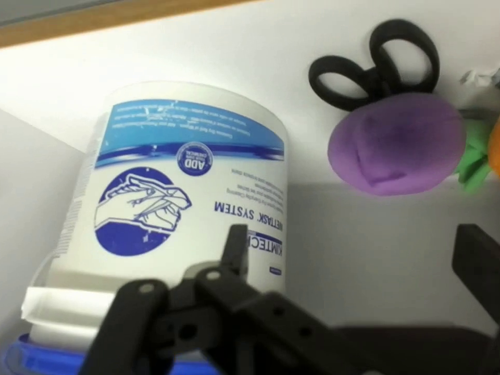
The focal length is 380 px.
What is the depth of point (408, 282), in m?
0.376
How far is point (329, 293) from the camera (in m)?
0.402
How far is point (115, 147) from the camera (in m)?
0.260
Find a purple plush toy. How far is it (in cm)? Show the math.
Location: (397, 141)
Endpoints: (331, 163), (463, 129)
Size in the image = √((463 - 331)² + (163 - 129)²) = 136 px
True size ≈ 8.1 cm
Distance = focal length × true size / size in the image = 380 × 8.1 / 136 = 22.6 cm
